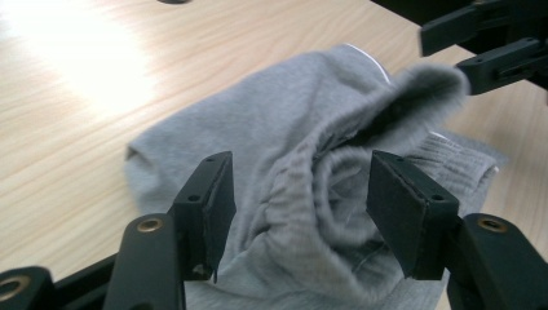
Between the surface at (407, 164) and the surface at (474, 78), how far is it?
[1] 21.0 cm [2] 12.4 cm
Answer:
2
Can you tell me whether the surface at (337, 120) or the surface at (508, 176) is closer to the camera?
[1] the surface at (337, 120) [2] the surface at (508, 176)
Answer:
1
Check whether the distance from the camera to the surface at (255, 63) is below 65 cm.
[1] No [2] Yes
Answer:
2
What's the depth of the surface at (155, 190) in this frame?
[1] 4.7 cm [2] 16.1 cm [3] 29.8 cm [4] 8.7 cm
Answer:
2
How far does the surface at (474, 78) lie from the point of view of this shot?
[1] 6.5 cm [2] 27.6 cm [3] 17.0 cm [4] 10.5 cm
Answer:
3
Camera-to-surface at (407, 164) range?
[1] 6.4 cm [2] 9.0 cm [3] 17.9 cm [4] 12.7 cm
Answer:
2
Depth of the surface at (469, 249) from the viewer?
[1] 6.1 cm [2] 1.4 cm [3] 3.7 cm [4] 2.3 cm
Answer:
1
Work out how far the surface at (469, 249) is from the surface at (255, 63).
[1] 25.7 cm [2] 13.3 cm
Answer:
1
